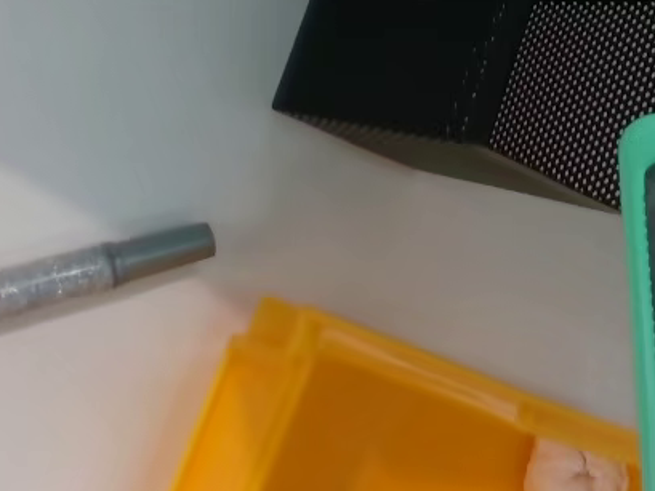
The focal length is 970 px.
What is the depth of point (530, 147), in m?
0.33
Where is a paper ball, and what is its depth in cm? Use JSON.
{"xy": [574, 475], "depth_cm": 40.0}
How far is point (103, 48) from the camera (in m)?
0.29
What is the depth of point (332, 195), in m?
0.35
